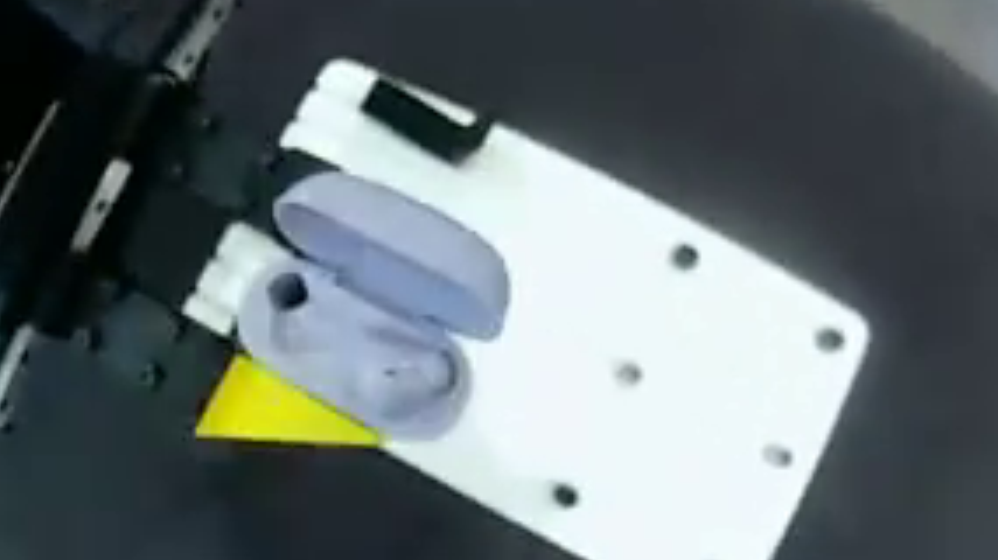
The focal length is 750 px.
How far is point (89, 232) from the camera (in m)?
0.167
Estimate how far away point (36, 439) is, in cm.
35.6
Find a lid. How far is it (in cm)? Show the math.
Location: (393, 250)
Edges: (281, 199), (507, 302)
Size in the image = sqrt((507 - 281)^2 + (302 - 199)^2) = 248 px
True size ≈ 4.6 cm
Depth = focal length * true size / size in the image = 750 * 4.6 / 248 = 13.9 cm
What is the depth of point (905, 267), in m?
0.311
